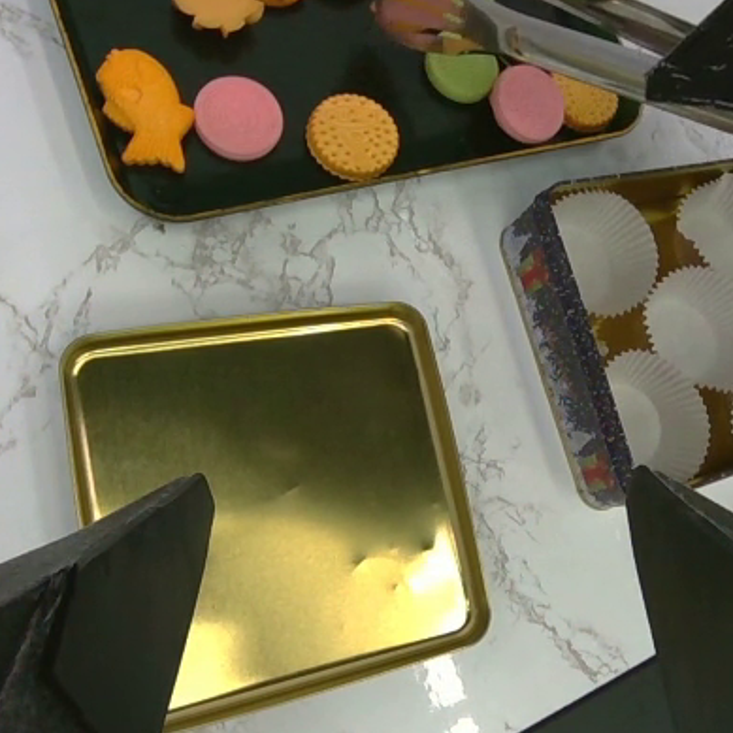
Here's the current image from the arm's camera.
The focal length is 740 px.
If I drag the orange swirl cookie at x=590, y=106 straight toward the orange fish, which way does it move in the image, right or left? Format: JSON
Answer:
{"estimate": "left"}
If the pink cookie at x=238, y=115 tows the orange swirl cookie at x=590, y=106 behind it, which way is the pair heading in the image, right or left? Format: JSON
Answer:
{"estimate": "left"}
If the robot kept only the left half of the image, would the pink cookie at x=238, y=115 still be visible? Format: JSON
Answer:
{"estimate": "yes"}
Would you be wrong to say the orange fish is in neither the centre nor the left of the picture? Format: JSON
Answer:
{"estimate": "yes"}
